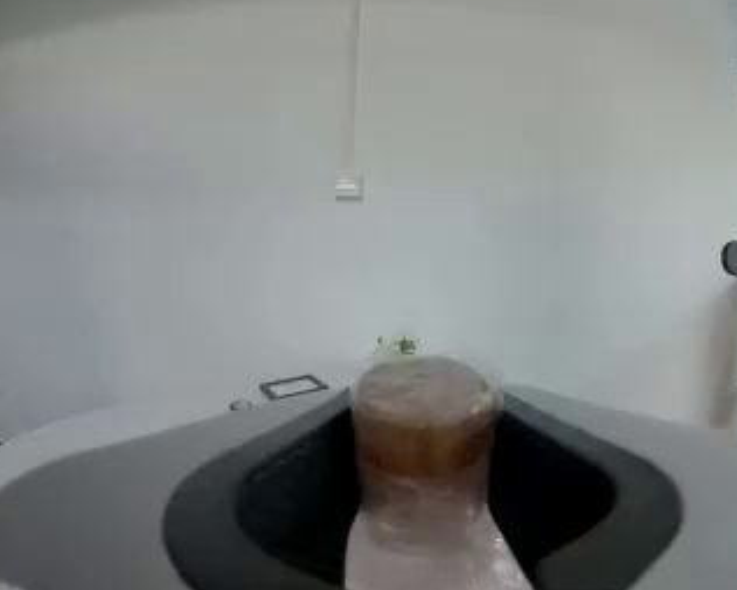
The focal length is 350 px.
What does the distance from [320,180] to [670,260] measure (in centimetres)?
143.6

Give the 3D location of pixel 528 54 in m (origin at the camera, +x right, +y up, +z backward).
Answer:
(0.603, 0.916, -1.054)

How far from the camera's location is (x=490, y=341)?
1204 mm

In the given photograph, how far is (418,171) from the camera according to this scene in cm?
113.8

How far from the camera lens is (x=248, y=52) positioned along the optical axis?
43.52 inches

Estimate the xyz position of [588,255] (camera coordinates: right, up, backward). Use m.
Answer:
(0.817, 0.123, -1.149)

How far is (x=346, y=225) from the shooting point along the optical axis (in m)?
1.173

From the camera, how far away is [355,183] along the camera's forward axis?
114.7 cm

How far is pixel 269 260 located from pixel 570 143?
1.184 meters

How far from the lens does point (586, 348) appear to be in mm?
1196

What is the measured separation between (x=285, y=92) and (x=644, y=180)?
1.457 metres

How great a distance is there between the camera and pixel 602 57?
3.391 ft

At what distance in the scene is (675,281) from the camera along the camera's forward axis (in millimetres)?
1147

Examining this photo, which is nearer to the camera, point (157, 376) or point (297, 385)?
point (297, 385)

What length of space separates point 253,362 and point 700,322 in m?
1.841

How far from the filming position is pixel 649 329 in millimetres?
1178

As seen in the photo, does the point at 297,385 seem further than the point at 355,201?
No

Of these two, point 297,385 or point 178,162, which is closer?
point 297,385

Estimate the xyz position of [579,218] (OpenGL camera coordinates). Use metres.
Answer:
(0.780, 0.264, -1.133)

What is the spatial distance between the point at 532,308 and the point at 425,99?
85.6cm

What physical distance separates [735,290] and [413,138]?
166.0cm
